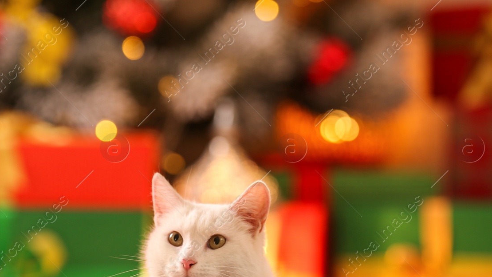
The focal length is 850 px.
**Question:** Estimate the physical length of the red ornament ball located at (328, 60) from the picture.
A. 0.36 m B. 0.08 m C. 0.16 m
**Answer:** B

